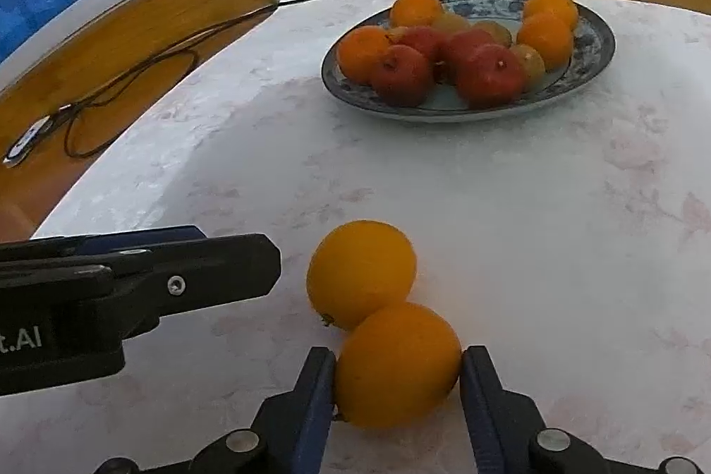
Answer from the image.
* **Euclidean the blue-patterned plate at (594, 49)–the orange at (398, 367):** 21.2 centimetres
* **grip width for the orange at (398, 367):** 3.9 centimetres
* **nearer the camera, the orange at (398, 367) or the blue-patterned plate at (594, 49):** the orange
